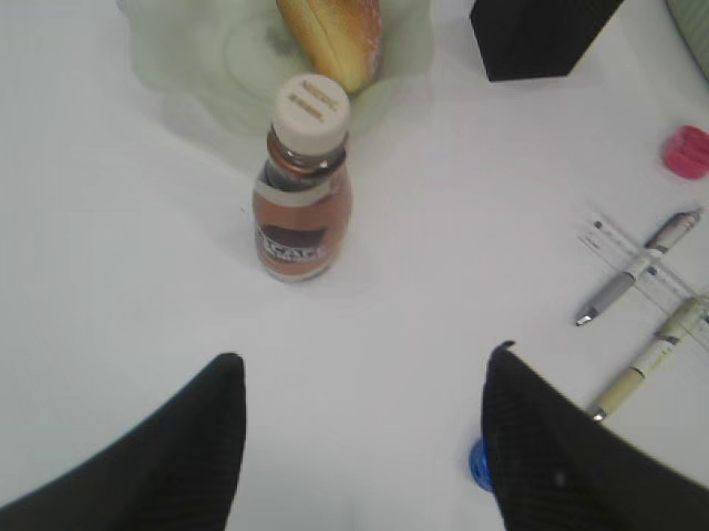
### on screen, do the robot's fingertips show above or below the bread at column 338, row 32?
Below.

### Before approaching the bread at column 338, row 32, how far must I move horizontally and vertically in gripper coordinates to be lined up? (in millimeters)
left 16, up 76

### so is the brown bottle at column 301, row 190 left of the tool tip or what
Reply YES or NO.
YES.

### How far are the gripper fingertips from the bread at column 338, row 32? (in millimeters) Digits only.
319

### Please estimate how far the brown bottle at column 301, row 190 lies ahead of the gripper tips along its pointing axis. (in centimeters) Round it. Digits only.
15

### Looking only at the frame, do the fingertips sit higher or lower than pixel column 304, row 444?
Higher.

